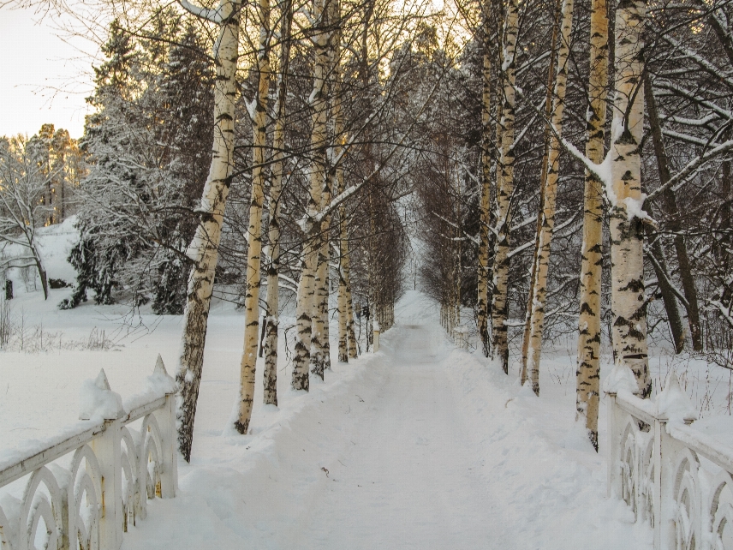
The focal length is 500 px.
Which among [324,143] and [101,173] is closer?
[324,143]

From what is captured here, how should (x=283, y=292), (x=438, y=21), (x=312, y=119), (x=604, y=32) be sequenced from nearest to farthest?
(x=604, y=32) → (x=438, y=21) → (x=312, y=119) → (x=283, y=292)

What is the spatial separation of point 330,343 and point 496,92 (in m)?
20.5

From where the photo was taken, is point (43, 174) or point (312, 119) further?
point (43, 174)

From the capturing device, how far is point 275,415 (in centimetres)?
774

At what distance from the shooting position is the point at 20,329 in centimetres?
1956

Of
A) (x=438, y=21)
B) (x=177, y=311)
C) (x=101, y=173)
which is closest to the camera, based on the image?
(x=438, y=21)

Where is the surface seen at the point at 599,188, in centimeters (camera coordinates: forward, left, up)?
(663, -310, 115)

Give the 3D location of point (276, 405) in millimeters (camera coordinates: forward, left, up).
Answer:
(8454, 1505, -2181)

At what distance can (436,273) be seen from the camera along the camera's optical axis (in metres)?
47.7

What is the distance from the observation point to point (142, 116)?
6045 millimetres

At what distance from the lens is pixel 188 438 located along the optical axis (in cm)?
543

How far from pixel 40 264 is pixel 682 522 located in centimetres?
4233

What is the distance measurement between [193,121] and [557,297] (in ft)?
54.8

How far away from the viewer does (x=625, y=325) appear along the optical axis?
5075mm

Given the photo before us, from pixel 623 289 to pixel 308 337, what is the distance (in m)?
6.64

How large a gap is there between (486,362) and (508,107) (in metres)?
6.54

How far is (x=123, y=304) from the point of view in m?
32.4

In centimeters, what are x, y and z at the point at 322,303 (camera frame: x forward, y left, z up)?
(1353, 118, -77)

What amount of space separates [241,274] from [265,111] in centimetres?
400

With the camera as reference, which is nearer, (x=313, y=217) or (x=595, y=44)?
(x=595, y=44)

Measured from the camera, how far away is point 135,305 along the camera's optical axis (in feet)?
27.8

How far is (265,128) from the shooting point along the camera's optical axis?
7.02 metres
